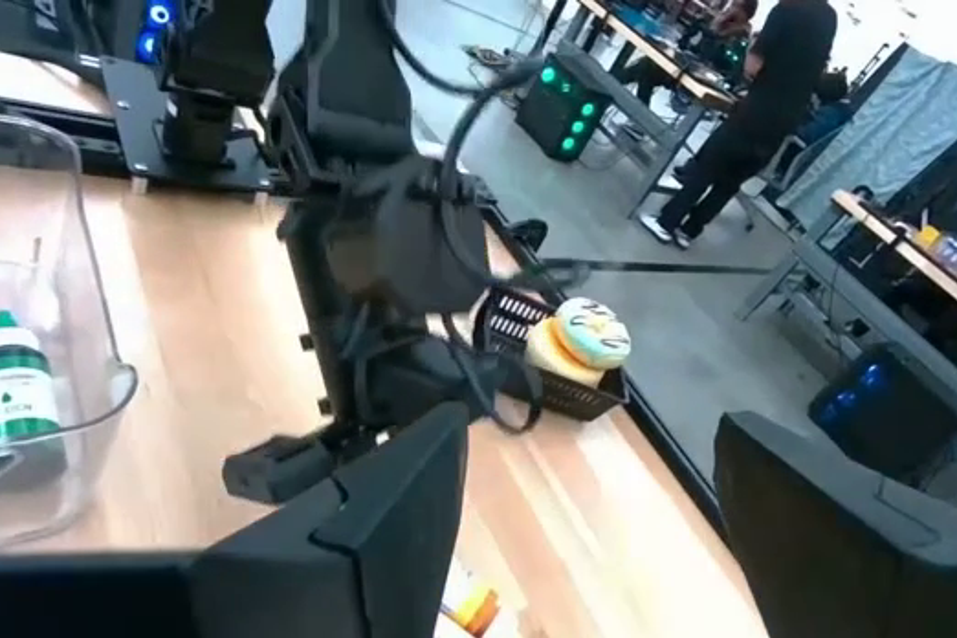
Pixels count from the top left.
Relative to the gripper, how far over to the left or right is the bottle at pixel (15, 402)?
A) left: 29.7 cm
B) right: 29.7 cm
A) left: 29.7 cm
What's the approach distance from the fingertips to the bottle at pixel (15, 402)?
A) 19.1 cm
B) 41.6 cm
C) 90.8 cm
A) 19.1 cm
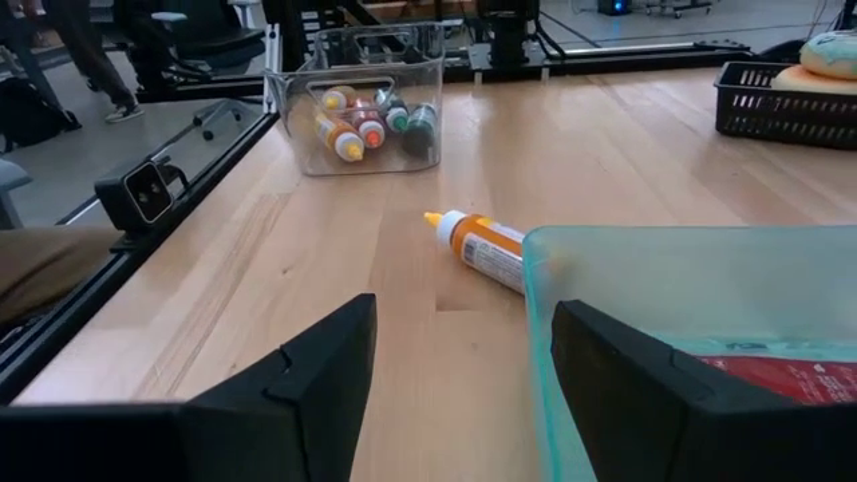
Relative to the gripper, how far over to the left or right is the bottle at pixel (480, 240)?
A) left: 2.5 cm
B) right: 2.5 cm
B) right: 2.5 cm
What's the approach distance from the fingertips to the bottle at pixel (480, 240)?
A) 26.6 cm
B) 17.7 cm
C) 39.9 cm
B) 17.7 cm
